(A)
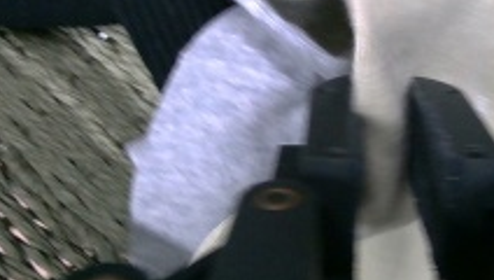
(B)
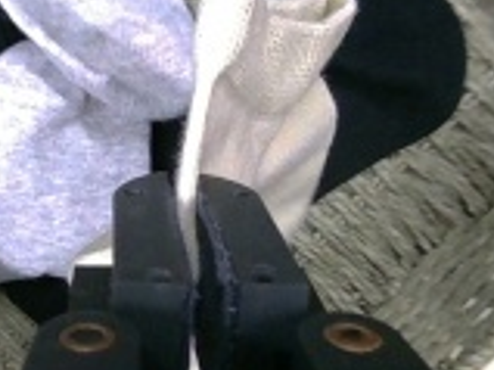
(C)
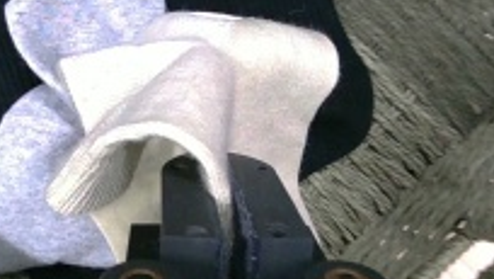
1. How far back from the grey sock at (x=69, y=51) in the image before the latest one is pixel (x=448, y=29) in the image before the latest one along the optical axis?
Approximately 4.0 cm.
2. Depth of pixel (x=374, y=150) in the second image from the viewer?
About 24.8 cm from the camera.
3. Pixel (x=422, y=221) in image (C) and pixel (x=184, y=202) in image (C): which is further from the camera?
The more distant is pixel (x=422, y=221) in image (C).
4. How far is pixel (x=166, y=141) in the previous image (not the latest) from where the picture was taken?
Estimated at 23.5 cm.
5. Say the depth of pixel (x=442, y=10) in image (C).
About 26.3 cm.
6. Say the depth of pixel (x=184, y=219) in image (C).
Around 8.7 cm.
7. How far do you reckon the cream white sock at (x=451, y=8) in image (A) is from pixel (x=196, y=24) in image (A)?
Close to 8.2 cm.
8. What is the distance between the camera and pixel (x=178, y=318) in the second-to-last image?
8.2 cm.
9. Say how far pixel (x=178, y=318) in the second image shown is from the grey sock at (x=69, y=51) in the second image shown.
About 14.3 cm, straight-line.
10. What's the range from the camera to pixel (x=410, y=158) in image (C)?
Somewhere near 26.1 cm.
